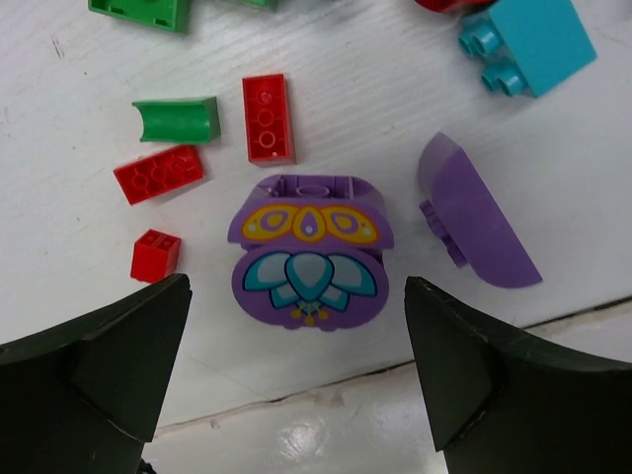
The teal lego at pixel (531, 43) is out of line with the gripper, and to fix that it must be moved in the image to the left.
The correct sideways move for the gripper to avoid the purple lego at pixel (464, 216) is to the left.
